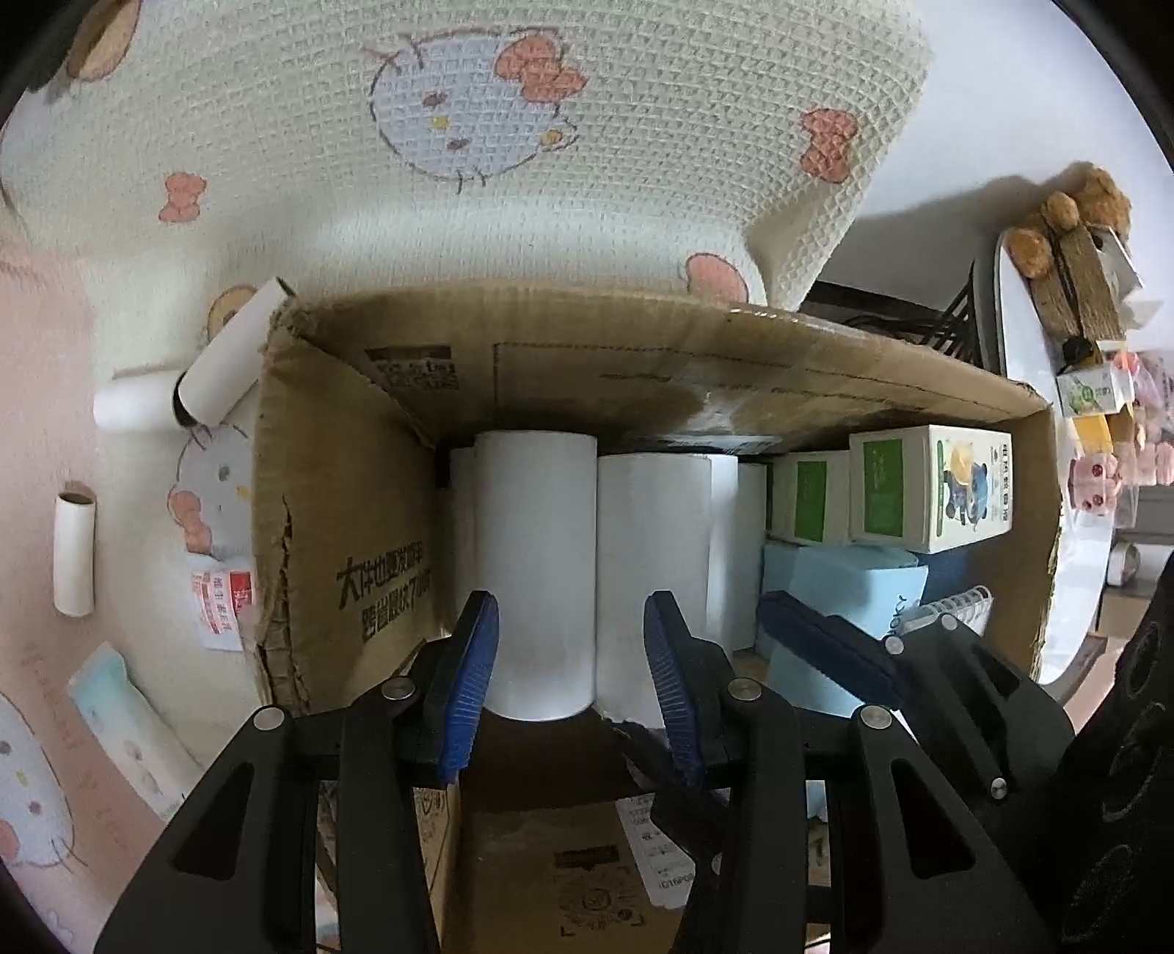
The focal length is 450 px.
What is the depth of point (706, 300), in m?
0.084
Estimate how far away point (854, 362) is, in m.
0.103
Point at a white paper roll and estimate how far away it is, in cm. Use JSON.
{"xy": [536, 478], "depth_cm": 14.3}
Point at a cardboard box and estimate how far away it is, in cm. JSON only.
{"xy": [373, 382], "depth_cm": 10.7}
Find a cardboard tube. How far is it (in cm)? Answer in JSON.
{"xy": [226, 369], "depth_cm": 20.4}
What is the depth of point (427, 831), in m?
0.131
